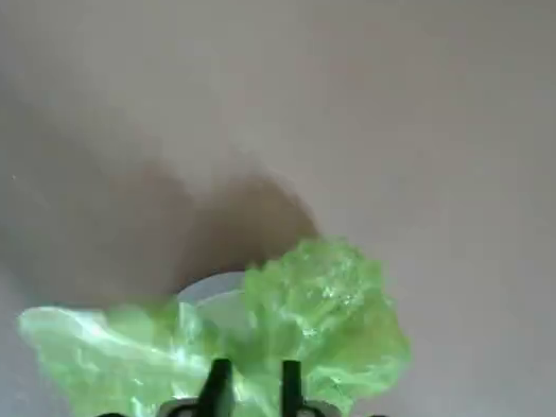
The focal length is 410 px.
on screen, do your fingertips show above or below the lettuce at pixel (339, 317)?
below
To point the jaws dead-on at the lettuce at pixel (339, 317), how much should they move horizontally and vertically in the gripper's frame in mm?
32 mm right / 21 mm up
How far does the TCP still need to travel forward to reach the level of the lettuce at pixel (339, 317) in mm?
15 mm
